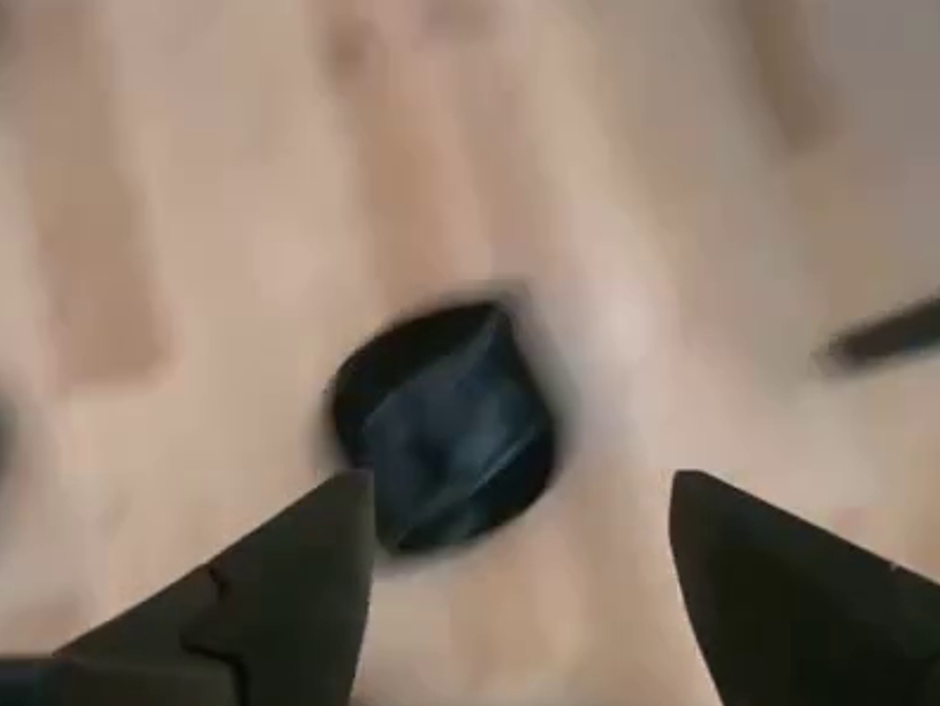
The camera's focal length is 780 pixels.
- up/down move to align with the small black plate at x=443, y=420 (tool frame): 6 cm down
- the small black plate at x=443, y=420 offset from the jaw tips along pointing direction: 16 cm
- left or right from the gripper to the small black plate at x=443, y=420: left
